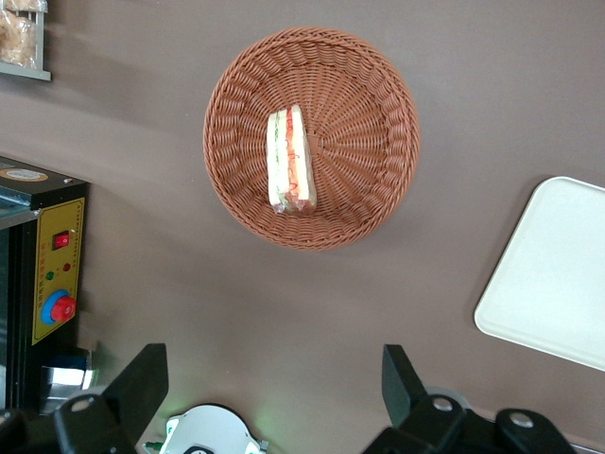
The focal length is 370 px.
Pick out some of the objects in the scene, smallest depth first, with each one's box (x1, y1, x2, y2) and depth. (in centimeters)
plastic-wrapped bread: [267, 105, 317, 214]; 45.2 cm
black and yellow machine: [0, 156, 88, 410]; 51.5 cm
brown wicker basket: [204, 27, 420, 251]; 52.0 cm
gray metal rack: [0, 12, 51, 80]; 52.3 cm
white tray: [475, 177, 605, 371]; 56.5 cm

